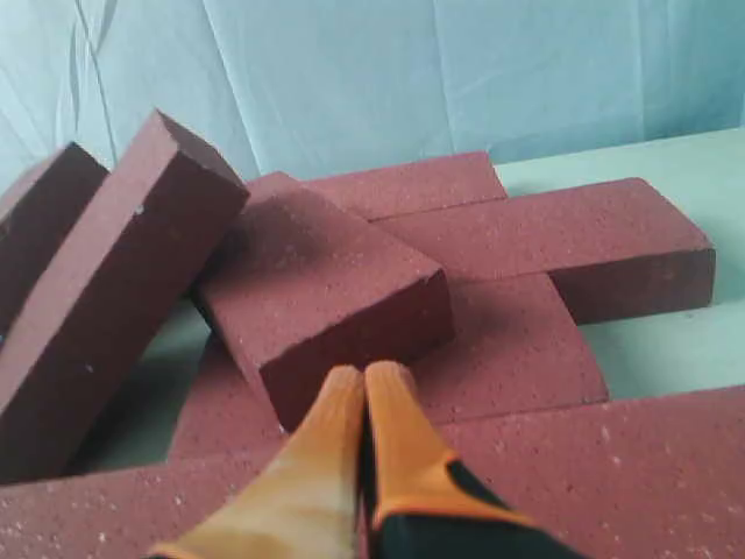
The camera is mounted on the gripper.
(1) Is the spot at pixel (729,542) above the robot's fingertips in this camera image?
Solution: No
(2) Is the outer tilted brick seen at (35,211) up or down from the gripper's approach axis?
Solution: Down
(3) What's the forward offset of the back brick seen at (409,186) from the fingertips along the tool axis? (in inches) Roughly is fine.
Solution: Approx. 17 inches
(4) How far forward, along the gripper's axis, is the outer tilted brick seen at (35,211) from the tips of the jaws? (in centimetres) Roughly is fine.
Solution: Approx. 34 centimetres
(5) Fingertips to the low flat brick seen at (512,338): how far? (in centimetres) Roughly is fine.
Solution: Approx. 23 centimetres
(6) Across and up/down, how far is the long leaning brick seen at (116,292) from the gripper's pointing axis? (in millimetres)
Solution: Left 142 millimetres; down 64 millimetres
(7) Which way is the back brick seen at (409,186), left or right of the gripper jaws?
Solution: Right
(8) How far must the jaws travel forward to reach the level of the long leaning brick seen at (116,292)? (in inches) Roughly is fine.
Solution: Approx. 8 inches
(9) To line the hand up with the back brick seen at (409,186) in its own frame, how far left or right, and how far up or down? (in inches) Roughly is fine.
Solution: Right 2 inches; down 2 inches
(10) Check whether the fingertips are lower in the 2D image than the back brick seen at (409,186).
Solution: Yes
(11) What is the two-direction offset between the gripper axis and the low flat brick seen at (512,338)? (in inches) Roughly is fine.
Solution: Right 3 inches; down 4 inches
